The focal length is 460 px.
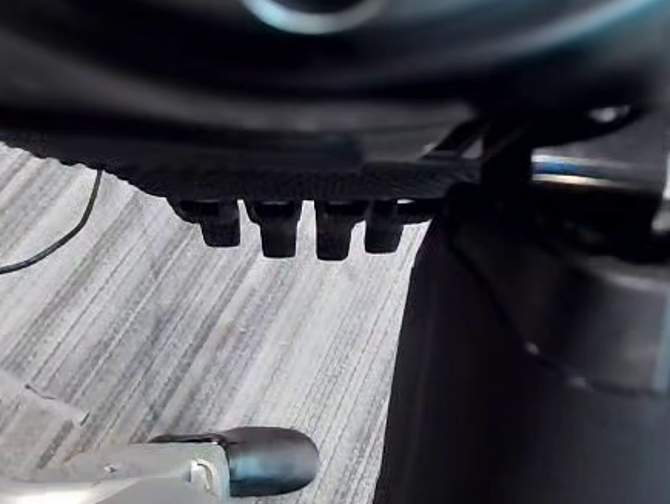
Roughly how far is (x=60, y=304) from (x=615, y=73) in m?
0.607

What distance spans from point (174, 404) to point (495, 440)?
532mm

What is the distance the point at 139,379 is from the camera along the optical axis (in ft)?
1.692

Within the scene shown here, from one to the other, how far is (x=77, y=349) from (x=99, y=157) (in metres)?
0.548

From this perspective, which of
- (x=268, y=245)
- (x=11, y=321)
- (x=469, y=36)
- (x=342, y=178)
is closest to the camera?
(x=469, y=36)

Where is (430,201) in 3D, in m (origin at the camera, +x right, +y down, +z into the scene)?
(0.015, -0.008, 0.074)

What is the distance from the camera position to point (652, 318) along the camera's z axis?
0.041m

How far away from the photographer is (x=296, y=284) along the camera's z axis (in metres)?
0.588

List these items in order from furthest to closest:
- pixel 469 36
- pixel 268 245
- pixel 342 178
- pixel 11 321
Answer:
pixel 11 321
pixel 268 245
pixel 342 178
pixel 469 36

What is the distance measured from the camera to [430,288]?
0.193 feet

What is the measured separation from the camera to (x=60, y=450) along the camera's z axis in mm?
476

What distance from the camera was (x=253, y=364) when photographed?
1.780 ft

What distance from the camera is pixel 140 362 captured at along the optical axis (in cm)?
52.3

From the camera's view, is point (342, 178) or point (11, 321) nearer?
point (342, 178)

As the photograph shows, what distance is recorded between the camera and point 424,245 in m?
0.065

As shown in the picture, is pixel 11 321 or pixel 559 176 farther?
pixel 11 321

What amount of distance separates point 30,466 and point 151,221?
309mm

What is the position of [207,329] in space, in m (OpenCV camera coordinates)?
(-0.157, 0.095, 0.549)

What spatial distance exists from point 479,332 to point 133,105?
1.67 inches

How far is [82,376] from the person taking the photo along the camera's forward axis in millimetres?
507

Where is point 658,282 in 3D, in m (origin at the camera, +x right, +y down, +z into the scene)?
(0.028, 0.003, 0.041)

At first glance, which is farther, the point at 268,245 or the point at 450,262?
the point at 268,245

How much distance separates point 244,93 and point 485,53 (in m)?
0.023
